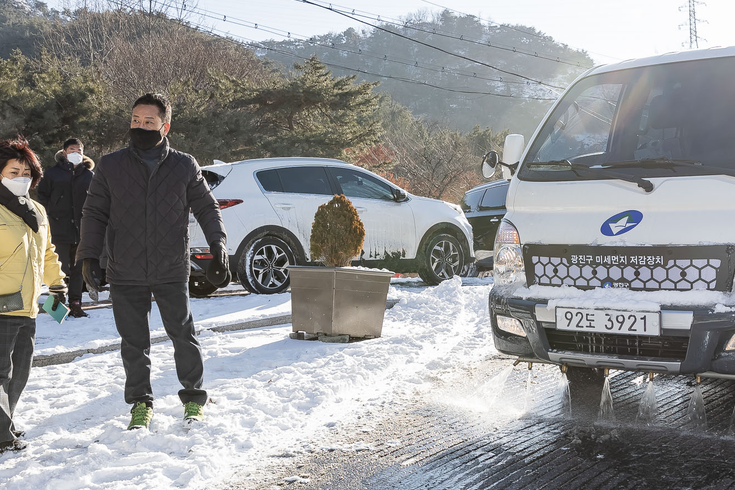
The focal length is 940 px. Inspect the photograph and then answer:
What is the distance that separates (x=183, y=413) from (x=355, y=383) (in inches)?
60.4

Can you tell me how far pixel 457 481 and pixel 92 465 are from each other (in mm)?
1899

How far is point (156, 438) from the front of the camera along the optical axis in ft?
17.5

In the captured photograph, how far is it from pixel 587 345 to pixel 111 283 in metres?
2.84

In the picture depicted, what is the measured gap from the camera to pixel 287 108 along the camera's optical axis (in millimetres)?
32571

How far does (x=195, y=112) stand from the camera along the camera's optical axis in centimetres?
2944

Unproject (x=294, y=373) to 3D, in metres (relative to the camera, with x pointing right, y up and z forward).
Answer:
(-0.56, -0.99, 7.18)

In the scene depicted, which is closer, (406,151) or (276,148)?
(276,148)

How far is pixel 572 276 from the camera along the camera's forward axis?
534 centimetres

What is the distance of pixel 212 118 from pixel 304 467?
25441mm

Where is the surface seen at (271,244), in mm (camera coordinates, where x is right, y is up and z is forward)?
(-1235, -3, 12017)

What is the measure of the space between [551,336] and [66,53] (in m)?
49.1

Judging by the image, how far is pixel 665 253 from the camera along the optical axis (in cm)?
502

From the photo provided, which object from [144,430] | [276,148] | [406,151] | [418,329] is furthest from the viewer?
[406,151]

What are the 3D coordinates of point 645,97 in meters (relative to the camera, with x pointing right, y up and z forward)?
(1.75, 0.92, 6.04)

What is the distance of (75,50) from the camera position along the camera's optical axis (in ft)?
165

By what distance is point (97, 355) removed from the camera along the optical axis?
26.0 feet

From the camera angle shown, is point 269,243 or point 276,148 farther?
point 276,148

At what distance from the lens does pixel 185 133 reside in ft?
96.1

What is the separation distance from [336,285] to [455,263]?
5.50 meters

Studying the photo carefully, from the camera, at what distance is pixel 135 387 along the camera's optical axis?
5.68m

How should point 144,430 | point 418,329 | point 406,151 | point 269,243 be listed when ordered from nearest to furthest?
1. point 144,430
2. point 418,329
3. point 269,243
4. point 406,151

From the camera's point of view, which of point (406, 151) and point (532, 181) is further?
point (406, 151)
